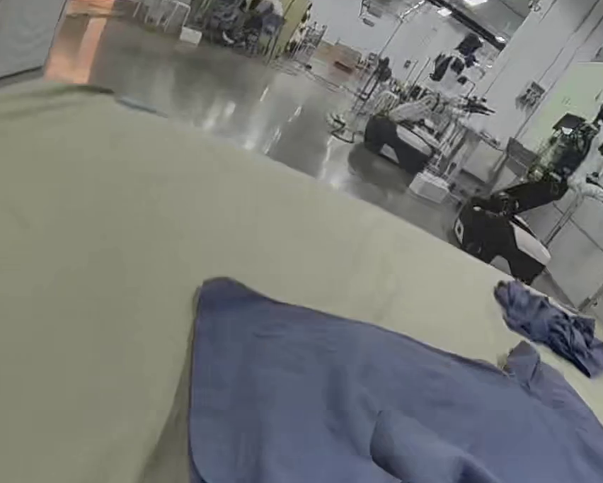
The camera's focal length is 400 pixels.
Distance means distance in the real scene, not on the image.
Calculate the distance from the point at (517, 186) to the point at (190, 54).

3.99 meters.

the depth at the point at (308, 158)?

2.88 meters.

Please compute the straight-line distance between the point at (204, 338) and the point at (308, 158).

2.60 meters.

The point at (521, 78) from the point at (114, 156), distance?

6.19 meters.

Along the viewing direction, how far away is the point at (517, 186)?

2.50 meters.

How much further away from here is the point at (521, 78) than the point at (114, 156)?

4.57 meters.

